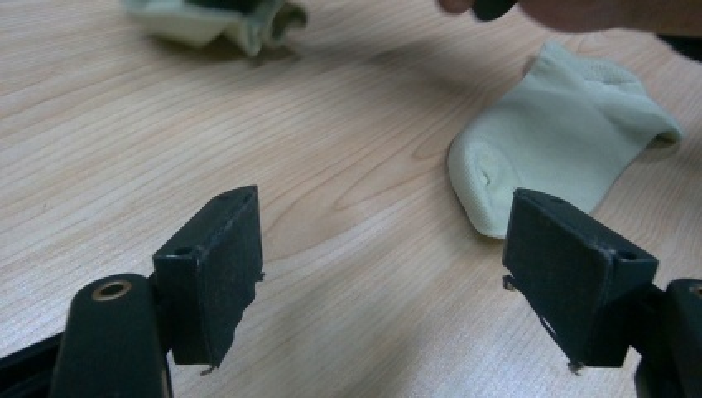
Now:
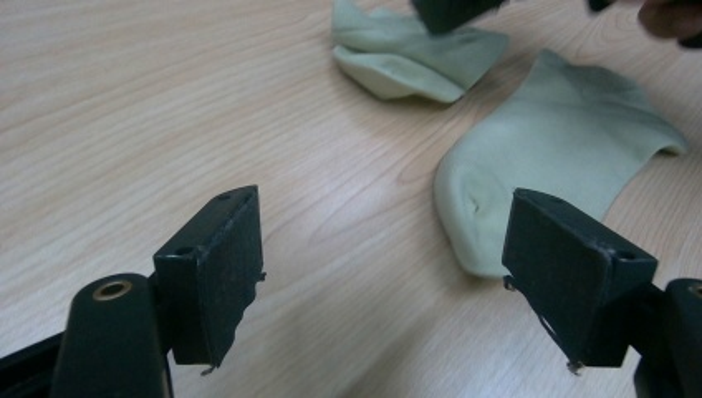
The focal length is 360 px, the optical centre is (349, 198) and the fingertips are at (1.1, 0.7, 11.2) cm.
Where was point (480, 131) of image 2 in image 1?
[490, 114]
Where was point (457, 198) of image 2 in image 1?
[471, 171]
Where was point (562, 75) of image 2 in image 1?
[565, 67]
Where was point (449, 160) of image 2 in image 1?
[461, 139]
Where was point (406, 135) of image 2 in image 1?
[422, 115]
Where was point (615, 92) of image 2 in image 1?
[615, 83]
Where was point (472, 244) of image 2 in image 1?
[486, 212]
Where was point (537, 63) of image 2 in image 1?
[543, 55]
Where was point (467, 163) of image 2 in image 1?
[480, 140]
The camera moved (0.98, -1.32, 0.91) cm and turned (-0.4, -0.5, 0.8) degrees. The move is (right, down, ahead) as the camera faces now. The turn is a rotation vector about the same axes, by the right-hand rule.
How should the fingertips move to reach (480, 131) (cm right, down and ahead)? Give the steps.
In image 1: (490, 114)
Lens distortion: small
With the camera's turn undone = (490, 114) rotated by (0.4, 0.5, -0.8) degrees = (493, 109)
Shift in y = 109 - 131 = -22 px
Pixels from centre = 109 - 198 = -89 px
Depth = (focal length * move down - pixels from centre * move ahead) / shift = (360 * (-1.32) - (-89) * 0.91) / (-22) = (-475.2 - (-80.99)) / (-22) = -394.21 / (-22) = 17.9 cm
Right of the camera = (x - centre x) * depth / focal length = (480 - 349) * 17.9 / 360 = 6.5 cm
Down from the camera = (y - centre y) * depth / focal length = (131 - 198) * 17.9 / 360 = -3.3 cm
Offset = (right, down, depth) - fingertips = (6.5, -3.3, 17.9) - (1.1, 0.7, 11.2) = (5.4, -4.0, 6.7) cm
Between the fingers? no
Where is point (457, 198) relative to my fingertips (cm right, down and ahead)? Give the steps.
In image 1: (471, 171)
Lens distortion: small
With the camera's turn undone = (471, 171) rotated by (0.4, 0.5, -0.8) degrees = (474, 167)
Shift in y = 167 - 198 = -31 px
Pixels from centre = 167 - 198 = -31 px
Depth = (focal length * move down - pixels from centre * move ahead) / shift = (360 * (-1.32) - (-31) * 0.91) / (-31) = (-475.2 - (-28.21)) / (-31) = -446.99 / (-31) = 14.4 cm
Right of the camera = (x - centre x) * depth / focal length = (457 - 349) * 14.4 / 360 = 4.3 cm
Down from the camera = (y - centre y) * depth / focal length = (198 - 198) * 14.4 / 360 = 0.0 cm
Offset = (right, down, depth) - fingertips = (4.3, 0.0, 14.4) - (1.1, 0.7, 11.2) = (3.2, -0.7, 3.2) cm
Between the fingers? no
